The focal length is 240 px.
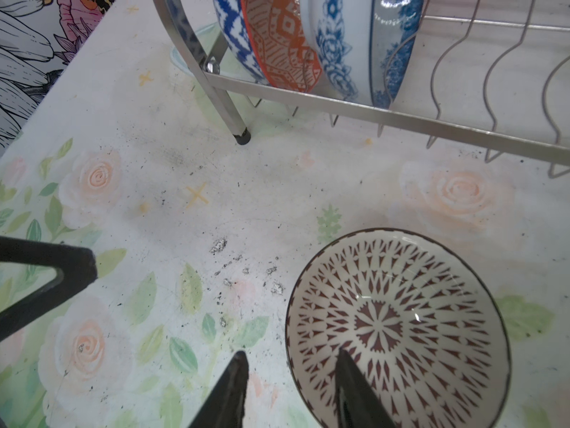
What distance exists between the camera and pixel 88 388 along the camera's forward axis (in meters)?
0.221

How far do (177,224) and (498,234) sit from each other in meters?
0.284

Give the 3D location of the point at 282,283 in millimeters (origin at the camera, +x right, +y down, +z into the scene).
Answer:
(-2, 57, 207)

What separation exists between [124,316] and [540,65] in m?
0.435

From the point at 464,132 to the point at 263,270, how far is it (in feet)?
0.553

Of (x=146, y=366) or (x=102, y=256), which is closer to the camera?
(x=146, y=366)

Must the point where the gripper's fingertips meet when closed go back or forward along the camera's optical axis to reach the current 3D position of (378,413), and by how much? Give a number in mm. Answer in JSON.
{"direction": "back", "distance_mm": 33}

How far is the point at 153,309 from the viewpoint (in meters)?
0.228

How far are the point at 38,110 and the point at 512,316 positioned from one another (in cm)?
58.9

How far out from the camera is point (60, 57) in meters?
0.412

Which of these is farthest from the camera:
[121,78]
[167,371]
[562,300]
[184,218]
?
[121,78]

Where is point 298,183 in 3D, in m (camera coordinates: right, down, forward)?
(0.013, -0.026, 0.231)

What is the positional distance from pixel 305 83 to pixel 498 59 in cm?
17.7

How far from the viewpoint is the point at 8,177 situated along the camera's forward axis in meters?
0.334

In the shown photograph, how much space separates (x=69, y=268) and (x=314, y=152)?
195 millimetres

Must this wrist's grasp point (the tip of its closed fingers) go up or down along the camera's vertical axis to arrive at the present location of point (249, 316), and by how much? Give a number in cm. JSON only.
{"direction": "down", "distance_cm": 2.8}

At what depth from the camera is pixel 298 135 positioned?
0.246 metres

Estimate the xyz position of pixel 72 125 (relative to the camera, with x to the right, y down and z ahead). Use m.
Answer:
(-0.283, -0.110, 0.332)

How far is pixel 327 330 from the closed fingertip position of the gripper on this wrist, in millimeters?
82

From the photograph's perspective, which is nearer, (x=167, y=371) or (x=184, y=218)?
(x=167, y=371)

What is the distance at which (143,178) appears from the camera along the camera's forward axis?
0.910 feet

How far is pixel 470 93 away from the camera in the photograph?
0.216 m

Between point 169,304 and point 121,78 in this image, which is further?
point 121,78

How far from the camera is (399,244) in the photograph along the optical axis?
148 millimetres

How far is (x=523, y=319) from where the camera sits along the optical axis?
160mm

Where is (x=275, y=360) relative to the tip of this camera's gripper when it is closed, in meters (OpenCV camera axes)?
(-0.009, 0.056, 0.098)

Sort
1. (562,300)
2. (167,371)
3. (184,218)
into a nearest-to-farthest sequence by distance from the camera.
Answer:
(562,300) < (167,371) < (184,218)
